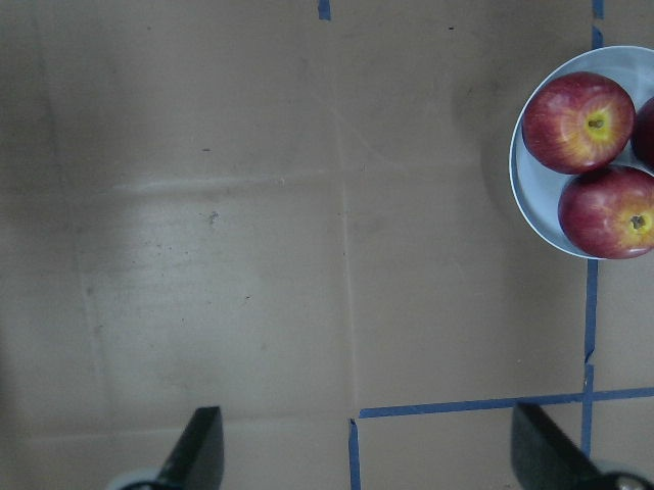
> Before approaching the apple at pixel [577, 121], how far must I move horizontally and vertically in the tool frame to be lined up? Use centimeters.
right by 17.2, then up by 13.0
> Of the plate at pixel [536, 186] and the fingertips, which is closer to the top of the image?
the plate at pixel [536, 186]
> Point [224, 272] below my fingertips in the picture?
no
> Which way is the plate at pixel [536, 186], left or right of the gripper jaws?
right
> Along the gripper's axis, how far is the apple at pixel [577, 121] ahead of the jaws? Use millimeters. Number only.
209
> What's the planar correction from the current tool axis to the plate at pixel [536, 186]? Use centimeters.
right by 17.1, then up by 8.4
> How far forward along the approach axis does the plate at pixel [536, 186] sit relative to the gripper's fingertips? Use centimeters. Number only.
27.3
